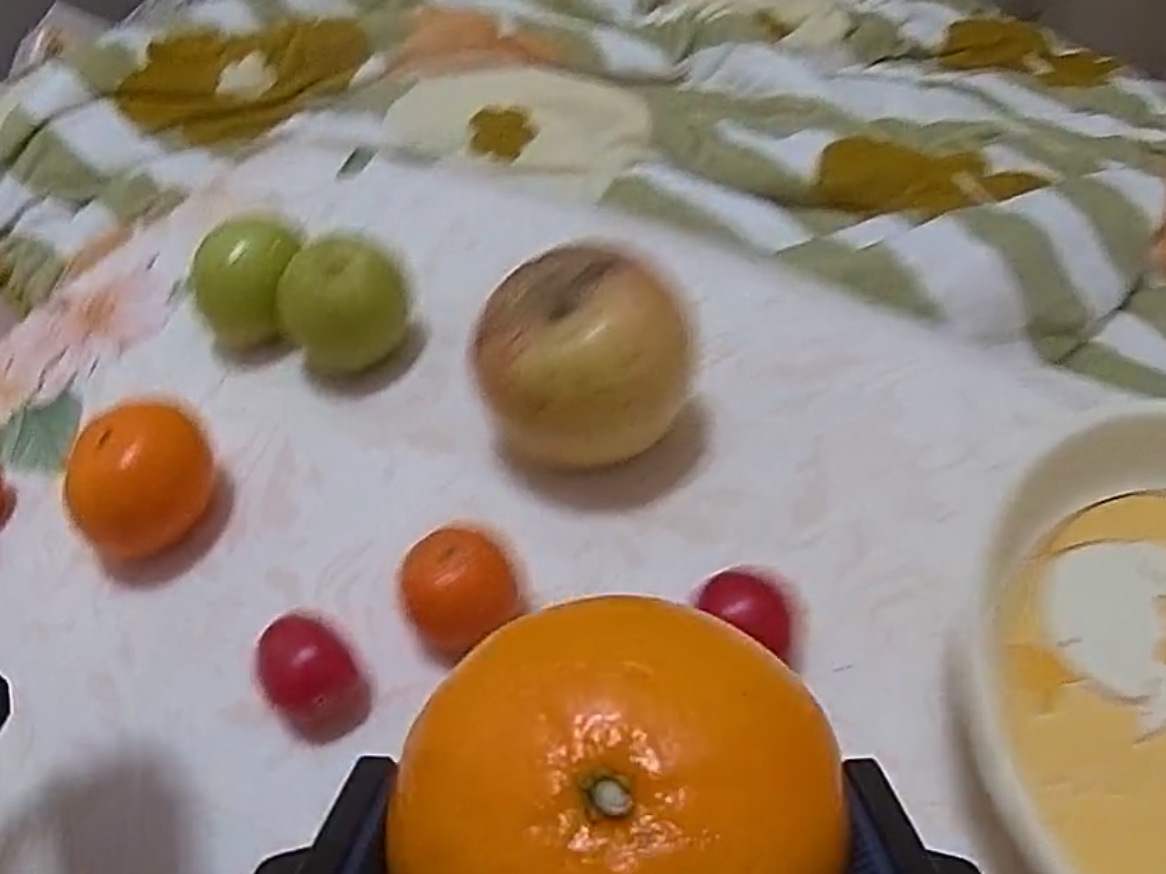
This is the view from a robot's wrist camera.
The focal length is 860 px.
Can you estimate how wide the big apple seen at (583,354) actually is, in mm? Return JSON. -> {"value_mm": 66}
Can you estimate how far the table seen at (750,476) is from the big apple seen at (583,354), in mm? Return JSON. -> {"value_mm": 74}
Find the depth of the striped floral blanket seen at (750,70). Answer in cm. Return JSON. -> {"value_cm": 79.3}
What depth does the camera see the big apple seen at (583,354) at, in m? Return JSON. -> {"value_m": 0.239}
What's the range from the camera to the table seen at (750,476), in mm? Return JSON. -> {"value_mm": 279}
